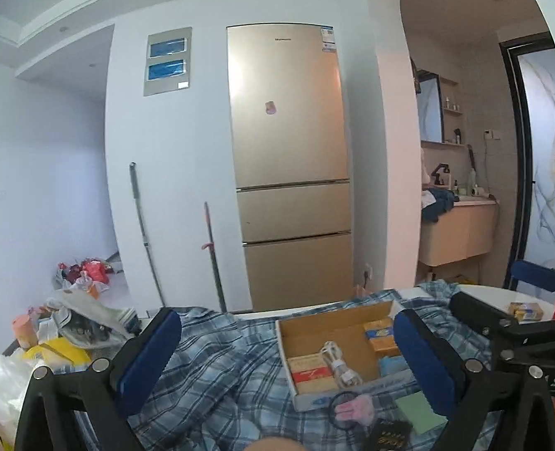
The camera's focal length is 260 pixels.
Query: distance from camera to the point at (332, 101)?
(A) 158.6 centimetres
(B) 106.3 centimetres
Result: (B) 106.3 centimetres
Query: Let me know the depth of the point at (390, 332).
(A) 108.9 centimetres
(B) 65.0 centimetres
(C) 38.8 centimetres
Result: (C) 38.8 centimetres
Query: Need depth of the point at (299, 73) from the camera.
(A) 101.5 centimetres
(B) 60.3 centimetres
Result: (A) 101.5 centimetres
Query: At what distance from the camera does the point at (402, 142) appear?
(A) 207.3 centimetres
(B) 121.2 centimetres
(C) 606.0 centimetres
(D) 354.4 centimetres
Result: (B) 121.2 centimetres
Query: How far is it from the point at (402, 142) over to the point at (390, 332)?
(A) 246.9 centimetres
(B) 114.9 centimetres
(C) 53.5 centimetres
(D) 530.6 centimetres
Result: (B) 114.9 centimetres
